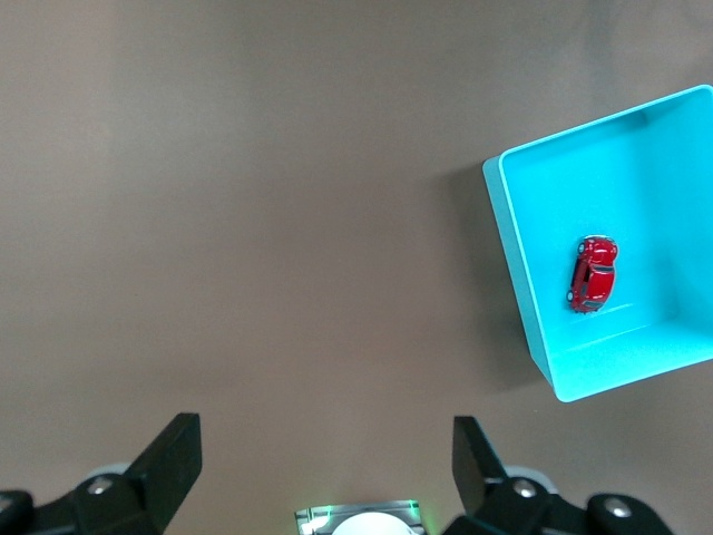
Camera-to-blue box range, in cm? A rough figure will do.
about 53 cm
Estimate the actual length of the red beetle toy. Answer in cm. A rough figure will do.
about 10 cm
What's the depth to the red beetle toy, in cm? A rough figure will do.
about 56 cm
